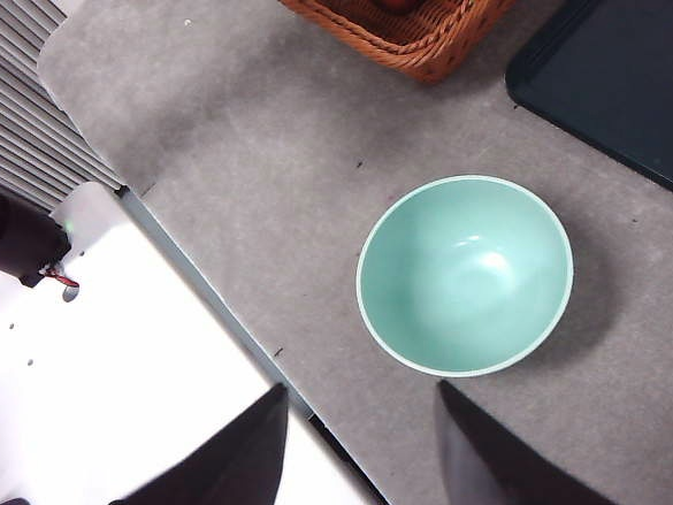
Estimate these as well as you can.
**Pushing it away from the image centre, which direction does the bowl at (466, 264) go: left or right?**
Right

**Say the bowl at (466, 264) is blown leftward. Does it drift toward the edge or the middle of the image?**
The middle

